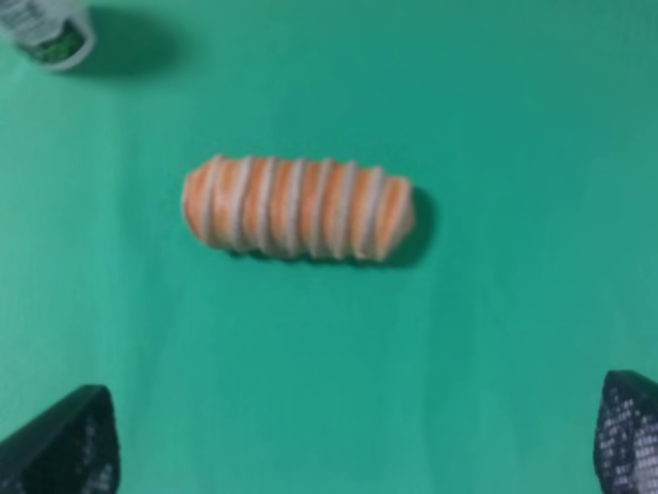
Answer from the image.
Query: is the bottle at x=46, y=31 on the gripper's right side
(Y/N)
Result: N.
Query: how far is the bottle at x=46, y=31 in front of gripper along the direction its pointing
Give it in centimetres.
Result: 35.4
